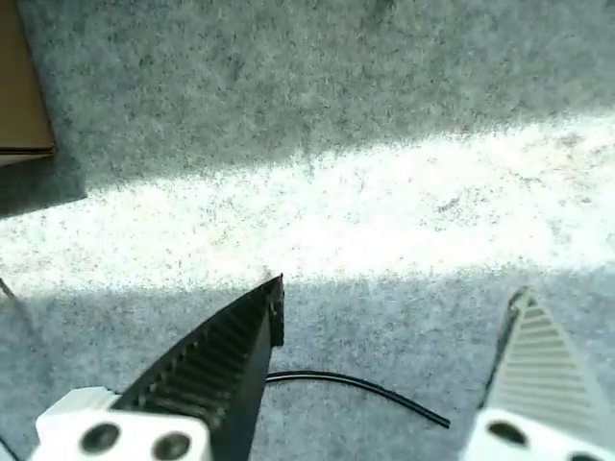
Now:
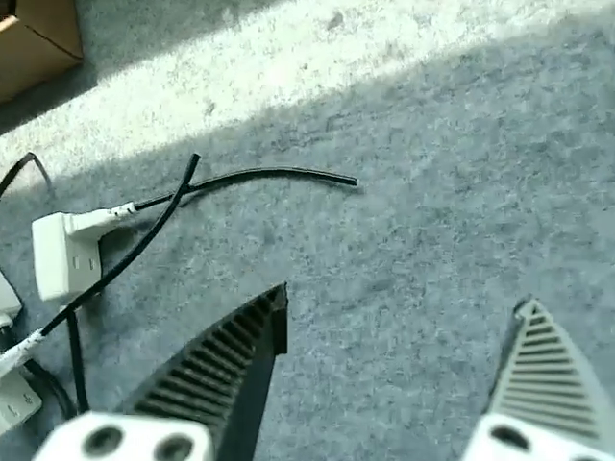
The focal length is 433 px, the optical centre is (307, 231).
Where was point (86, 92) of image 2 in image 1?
[68, 203]
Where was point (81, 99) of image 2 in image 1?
[62, 212]
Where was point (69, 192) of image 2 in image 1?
[62, 340]
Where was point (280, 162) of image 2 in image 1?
[355, 363]
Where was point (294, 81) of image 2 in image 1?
[382, 264]
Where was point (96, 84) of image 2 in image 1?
[85, 196]
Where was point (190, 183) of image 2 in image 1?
hidden
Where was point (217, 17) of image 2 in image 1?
[275, 141]
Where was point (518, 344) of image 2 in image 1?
on the gripper
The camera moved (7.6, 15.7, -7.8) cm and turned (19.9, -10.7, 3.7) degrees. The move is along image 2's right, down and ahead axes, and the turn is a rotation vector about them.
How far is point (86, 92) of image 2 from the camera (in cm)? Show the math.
Same point in image 1: (68, 203)
Lens distortion: small
Without the rotation = (68, 203) rotated by (-19.9, 10.7, -3.7) degrees = (161, 366)
Shift in y = 366 − 92 = 274 px
Pixels from centre = 366 − 231 = 135 px
Depth = (focal length × move down − pixels from centre × move ahead) ÷ shift = (433 × 15.7 − 135 × (-7.8)) ÷ 274 = (6798.1 − (-1053)) ÷ 274 = 7851.1 ÷ 274 = 28.7 cm
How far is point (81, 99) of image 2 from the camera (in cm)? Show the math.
Same point in image 1: (62, 212)
Lens distortion: small
Without the rotation = (62, 212) rotated by (-19.9, 10.7, -3.7) degrees = (155, 375)
Shift in y = 375 − 99 = 276 px
Pixels from centre = 375 − 231 = 144 px
Depth = (focal length × move down − pixels from centre × move ahead) ÷ shift = (433 × 15.7 − 144 × (-7.8)) ÷ 276 = (6798.1 − (-1123.2)) ÷ 276 = 7921.3 ÷ 276 = 28.7 cm
